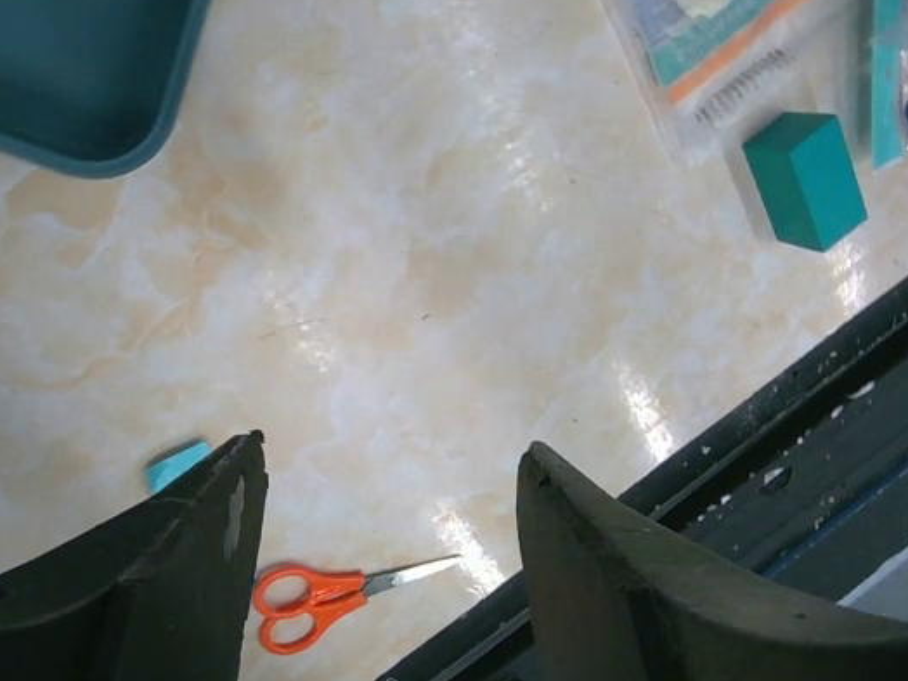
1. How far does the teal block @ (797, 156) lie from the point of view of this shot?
Depth: 28.5 cm.
